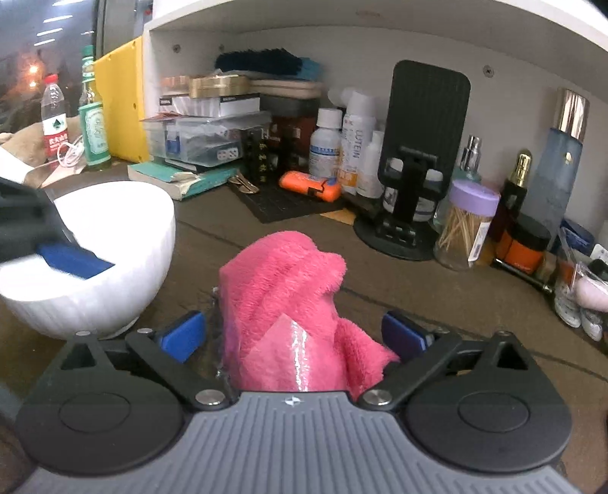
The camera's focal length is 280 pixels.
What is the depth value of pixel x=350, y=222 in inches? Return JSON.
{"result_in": 11.4}
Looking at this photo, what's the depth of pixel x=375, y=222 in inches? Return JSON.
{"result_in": 10.7}
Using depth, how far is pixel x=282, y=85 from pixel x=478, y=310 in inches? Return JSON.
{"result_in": 13.5}
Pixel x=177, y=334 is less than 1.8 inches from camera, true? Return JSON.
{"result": false}
